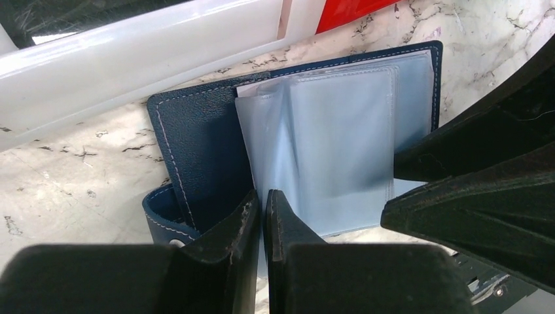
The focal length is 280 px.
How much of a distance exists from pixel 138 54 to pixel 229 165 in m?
0.071

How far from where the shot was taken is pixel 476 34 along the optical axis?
196 millimetres

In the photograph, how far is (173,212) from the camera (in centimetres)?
13.7

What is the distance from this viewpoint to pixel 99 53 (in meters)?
0.074

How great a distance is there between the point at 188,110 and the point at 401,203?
10.6cm

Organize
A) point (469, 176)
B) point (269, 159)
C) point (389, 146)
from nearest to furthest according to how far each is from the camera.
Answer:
point (469, 176), point (269, 159), point (389, 146)

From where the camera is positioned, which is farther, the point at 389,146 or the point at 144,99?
the point at 389,146

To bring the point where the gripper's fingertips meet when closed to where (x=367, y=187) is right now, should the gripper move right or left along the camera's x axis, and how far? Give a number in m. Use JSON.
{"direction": "right", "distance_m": 0.059}

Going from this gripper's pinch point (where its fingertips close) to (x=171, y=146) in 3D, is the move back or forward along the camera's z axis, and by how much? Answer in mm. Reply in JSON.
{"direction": "back", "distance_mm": 20}

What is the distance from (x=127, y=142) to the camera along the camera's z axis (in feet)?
0.400

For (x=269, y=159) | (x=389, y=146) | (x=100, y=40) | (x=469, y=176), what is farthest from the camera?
(x=389, y=146)

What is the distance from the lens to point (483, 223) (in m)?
0.116

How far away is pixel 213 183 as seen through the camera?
0.141 m

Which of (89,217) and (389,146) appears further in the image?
(389,146)

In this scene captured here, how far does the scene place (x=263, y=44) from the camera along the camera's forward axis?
104 mm

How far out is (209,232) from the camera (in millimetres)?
88

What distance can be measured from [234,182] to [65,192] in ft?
0.237

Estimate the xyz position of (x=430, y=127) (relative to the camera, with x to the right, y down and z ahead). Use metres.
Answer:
(0.092, -0.020, 0.172)

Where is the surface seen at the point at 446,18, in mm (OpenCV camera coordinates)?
(107, -91, 181)

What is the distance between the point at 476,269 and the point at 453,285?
0.331 m

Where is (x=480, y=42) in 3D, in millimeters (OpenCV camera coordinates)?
(142, -84, 200)

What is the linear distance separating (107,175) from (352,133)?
12.1 cm

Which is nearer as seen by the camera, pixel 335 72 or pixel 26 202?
pixel 26 202

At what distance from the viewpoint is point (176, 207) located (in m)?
0.137

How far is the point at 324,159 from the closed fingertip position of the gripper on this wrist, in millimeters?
36

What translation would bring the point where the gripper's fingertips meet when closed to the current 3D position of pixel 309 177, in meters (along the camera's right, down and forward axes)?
(0.023, -0.010, 0.003)
